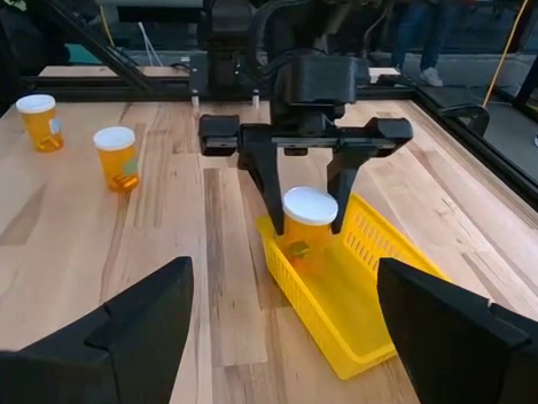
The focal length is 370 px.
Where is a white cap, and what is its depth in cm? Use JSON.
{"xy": [309, 204], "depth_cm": 30.2}
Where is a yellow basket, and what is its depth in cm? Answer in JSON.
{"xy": [349, 356], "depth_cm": 24.5}
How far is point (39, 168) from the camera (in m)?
0.481
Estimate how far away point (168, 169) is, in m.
0.494
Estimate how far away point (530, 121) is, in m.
2.661
